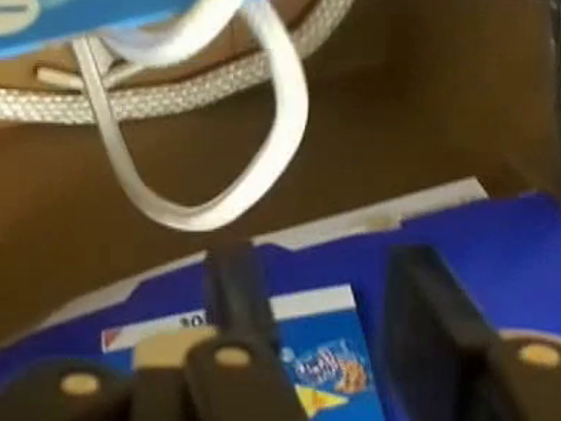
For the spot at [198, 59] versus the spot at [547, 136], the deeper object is the spot at [198, 59].
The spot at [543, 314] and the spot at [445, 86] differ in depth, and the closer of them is the spot at [543, 314].
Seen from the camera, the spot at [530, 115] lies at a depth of 38.3 cm.
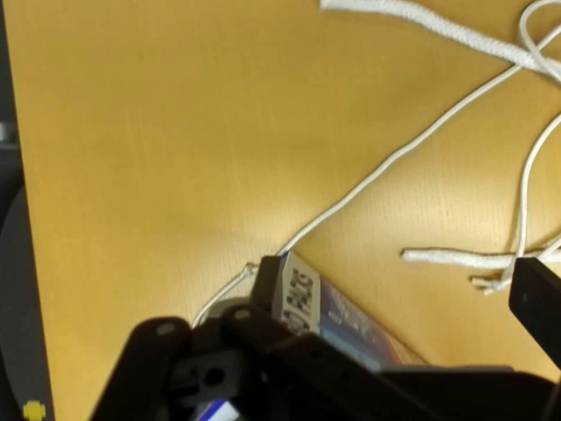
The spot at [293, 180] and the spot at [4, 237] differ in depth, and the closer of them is the spot at [293, 180].
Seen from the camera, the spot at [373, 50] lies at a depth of 42.4 cm.
